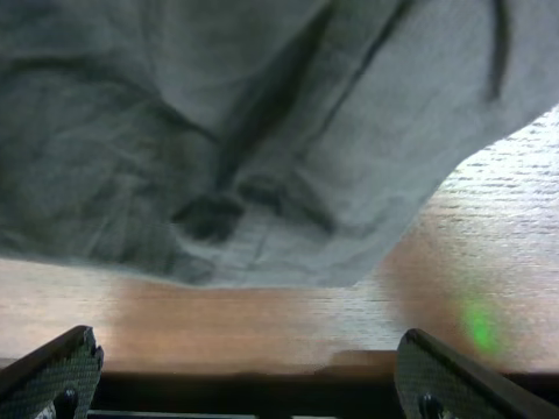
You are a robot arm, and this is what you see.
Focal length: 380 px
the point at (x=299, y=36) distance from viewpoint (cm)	8.7
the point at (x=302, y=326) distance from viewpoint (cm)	17.9
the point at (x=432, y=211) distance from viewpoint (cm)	12.8
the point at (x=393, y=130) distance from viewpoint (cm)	10.0
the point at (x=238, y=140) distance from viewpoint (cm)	10.4
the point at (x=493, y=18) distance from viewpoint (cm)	8.5
